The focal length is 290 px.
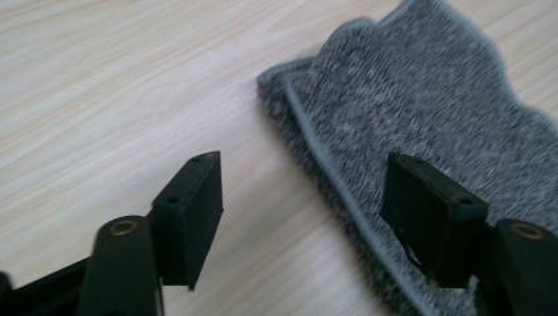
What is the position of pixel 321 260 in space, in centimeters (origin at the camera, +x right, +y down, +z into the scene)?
(2.2, 5.2, 14.6)

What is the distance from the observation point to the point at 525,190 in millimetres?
158

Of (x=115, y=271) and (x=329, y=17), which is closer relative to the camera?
(x=115, y=271)

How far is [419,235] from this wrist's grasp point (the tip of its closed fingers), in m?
0.05

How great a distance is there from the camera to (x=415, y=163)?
90 millimetres

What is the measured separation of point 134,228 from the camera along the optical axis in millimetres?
68

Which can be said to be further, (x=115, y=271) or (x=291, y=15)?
(x=291, y=15)

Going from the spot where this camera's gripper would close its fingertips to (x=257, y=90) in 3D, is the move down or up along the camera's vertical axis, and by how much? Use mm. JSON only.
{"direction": "up", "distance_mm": 46}

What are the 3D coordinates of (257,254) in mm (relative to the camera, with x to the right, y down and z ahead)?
(-11, 49, 144)

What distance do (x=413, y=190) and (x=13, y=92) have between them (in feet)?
0.63

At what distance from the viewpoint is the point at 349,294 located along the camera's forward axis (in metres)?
0.14

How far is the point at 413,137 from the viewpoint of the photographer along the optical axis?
16.0 cm

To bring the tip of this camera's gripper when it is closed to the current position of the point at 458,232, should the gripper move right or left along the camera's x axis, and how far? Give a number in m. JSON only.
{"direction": "right", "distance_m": 0.034}

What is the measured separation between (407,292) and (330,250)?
0.139ft

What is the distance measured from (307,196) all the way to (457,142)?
0.309ft

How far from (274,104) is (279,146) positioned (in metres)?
0.02

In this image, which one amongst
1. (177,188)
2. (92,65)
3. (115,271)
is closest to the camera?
(115,271)

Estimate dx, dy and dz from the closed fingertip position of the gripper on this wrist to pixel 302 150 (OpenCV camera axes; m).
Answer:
(0.003, -0.012, 0.040)

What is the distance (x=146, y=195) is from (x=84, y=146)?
41mm

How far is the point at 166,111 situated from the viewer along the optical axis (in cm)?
15.3

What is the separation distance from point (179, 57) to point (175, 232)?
121mm

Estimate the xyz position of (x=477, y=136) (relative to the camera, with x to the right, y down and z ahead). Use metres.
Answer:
(0.117, -0.013, 0.168)

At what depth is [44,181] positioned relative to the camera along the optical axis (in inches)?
5.53

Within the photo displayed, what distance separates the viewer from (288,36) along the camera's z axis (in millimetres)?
169

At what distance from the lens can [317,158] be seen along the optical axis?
150 millimetres

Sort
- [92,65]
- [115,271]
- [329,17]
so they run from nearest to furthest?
[115,271] < [92,65] < [329,17]

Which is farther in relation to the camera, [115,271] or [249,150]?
[249,150]
